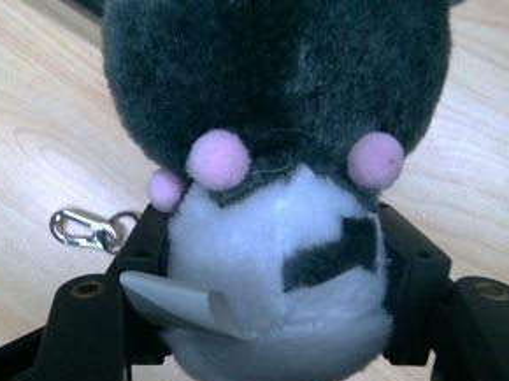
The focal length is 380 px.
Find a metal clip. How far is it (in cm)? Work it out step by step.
Position in the image: (104, 239)
Edges: (49, 229), (117, 233)
Apparent span = √((117 - 49)² + (233 - 229)²) = 68 px
Physical span ≈ 4.7 cm
Depth = focal length × physical span / apparent span = 380 × 4.7 / 68 = 26.3 cm
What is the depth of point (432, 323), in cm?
7.4
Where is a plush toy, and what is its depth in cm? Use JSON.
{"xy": [274, 92], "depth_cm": 6.6}
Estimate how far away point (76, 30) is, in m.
0.255
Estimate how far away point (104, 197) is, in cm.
25.7
